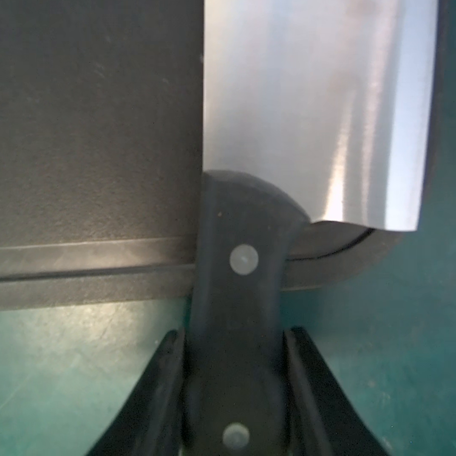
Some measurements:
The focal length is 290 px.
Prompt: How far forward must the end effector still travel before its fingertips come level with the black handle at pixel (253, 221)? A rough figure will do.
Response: 1 cm.

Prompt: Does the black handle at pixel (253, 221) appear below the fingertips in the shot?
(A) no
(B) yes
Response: A

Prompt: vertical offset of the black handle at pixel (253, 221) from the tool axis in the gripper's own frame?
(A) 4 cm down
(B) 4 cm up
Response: B

